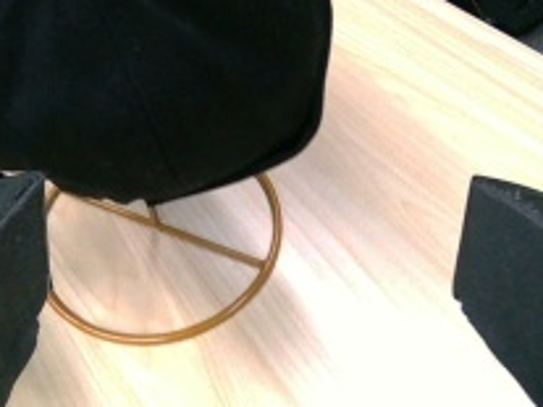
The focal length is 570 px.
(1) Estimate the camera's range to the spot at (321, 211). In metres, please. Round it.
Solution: 0.37
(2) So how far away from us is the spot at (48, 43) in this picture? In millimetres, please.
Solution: 159
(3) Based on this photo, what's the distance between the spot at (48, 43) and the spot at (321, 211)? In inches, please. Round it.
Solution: 9
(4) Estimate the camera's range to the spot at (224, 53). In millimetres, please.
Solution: 178
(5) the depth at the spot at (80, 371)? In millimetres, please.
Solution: 306
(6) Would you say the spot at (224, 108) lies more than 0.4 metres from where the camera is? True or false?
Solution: false
